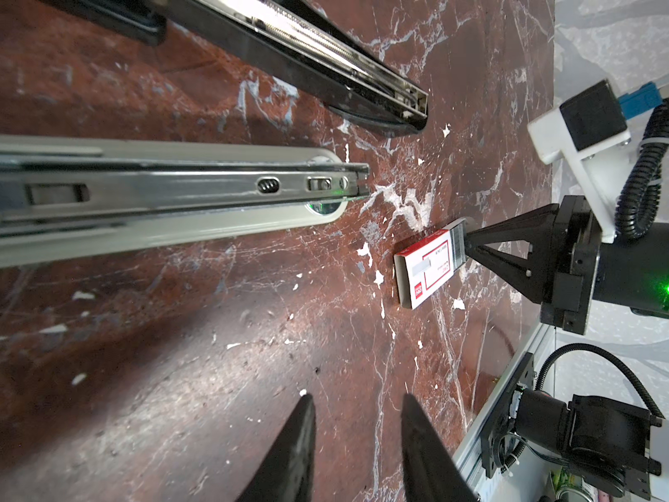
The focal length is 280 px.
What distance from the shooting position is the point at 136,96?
105mm

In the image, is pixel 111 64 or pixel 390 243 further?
pixel 390 243

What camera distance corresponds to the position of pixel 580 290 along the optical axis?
0.18 meters

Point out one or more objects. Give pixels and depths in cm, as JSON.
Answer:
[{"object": "beige stapler", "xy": [153, 186], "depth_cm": 8.8}]

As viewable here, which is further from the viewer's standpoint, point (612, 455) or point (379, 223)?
point (612, 455)

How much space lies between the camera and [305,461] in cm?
7.9

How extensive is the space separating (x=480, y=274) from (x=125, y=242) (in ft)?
1.04

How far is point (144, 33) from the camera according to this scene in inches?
3.99

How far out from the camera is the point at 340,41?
5.04 inches

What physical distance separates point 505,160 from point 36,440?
0.43m

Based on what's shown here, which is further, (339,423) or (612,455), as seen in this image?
(612,455)

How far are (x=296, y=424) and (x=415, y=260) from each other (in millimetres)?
148

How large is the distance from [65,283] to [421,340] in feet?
0.73

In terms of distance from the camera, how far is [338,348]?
176 millimetres

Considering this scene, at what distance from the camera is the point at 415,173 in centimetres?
21.6

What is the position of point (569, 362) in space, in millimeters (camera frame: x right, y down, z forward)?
(538, 239, 598)

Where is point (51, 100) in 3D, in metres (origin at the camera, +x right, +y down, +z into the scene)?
(-0.085, -0.042, 0.092)

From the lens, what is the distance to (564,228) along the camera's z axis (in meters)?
0.19
